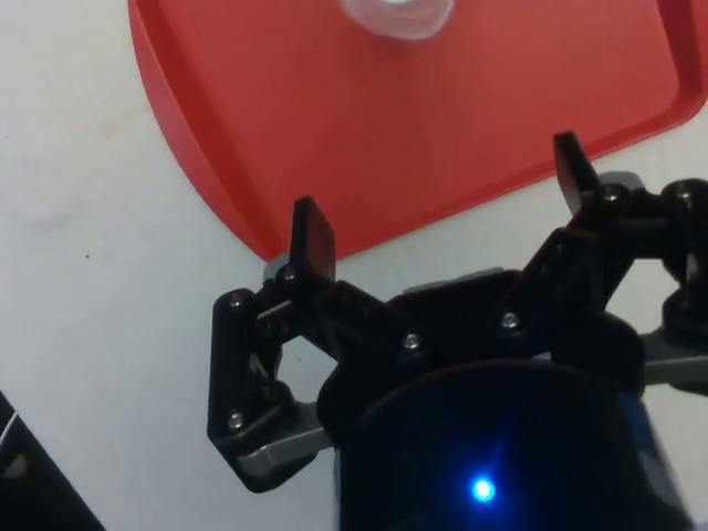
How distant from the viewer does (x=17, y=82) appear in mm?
535

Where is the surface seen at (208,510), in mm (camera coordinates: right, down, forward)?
(-150, 236, 686)

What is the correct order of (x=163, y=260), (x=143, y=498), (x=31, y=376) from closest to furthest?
(x=163, y=260)
(x=31, y=376)
(x=143, y=498)

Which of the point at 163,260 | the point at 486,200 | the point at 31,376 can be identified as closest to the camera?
the point at 486,200

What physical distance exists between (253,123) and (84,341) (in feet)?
0.872

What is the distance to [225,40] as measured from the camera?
1.657 ft

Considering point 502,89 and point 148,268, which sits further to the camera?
point 148,268

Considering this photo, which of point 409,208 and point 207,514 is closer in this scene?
point 409,208

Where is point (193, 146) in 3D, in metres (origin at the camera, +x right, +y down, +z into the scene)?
(-0.124, -0.099, 0.511)

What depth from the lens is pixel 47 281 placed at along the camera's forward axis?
0.603 metres

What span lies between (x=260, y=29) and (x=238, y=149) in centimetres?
9.2

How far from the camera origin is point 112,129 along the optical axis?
543 mm

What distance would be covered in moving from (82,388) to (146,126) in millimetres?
267

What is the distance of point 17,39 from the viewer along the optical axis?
522mm

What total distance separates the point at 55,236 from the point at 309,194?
0.227m

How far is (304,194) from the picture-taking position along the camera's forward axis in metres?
0.544

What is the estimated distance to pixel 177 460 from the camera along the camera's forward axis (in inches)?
26.25

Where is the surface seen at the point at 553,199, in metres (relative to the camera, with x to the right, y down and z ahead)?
(0.153, -0.060, 0.525)

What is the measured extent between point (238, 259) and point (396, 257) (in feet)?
0.445

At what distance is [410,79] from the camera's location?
1.640 ft

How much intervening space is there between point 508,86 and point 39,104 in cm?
36.6

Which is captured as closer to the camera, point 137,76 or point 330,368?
point 137,76

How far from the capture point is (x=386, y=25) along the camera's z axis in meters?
0.477
